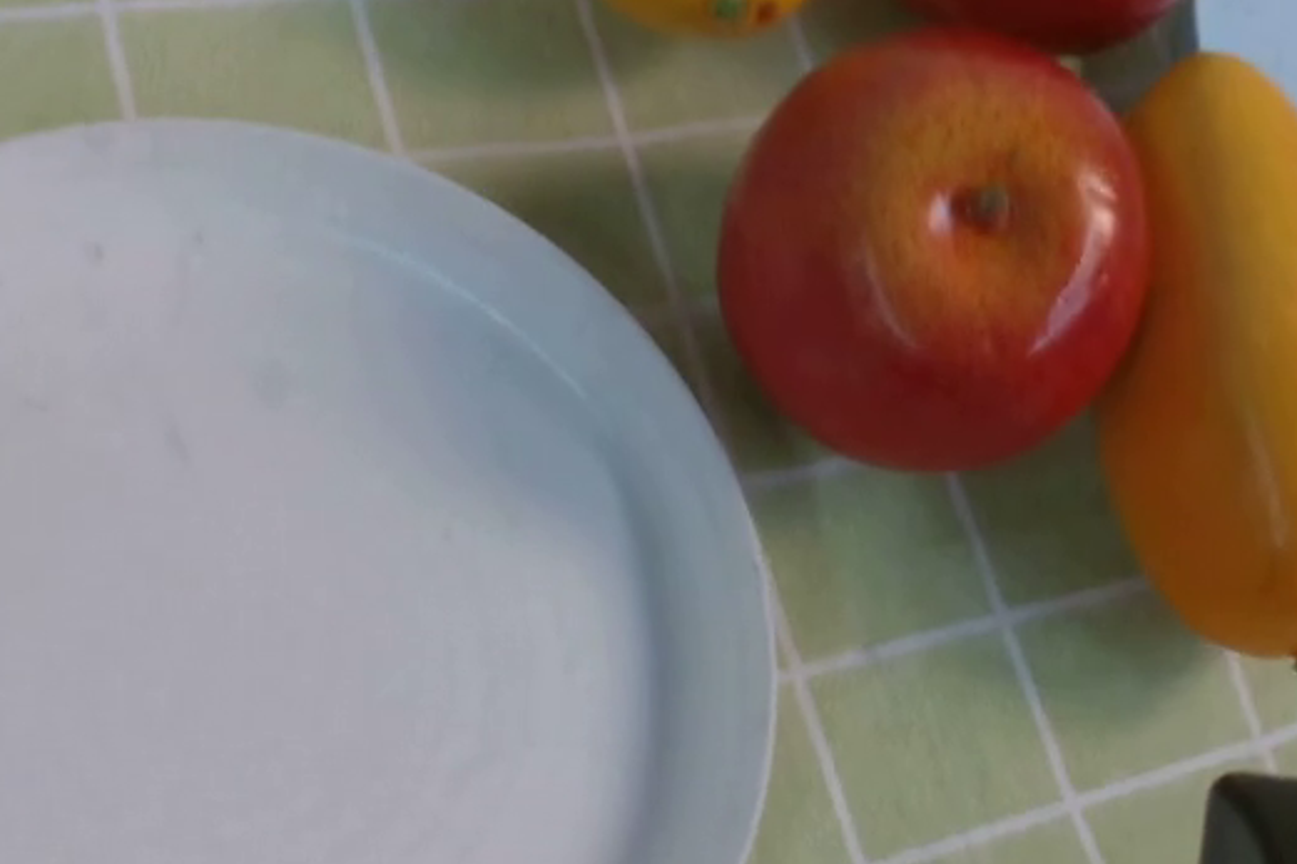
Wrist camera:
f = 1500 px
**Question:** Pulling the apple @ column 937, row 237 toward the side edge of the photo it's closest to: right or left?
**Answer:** right

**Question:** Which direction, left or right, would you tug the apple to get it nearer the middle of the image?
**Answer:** left

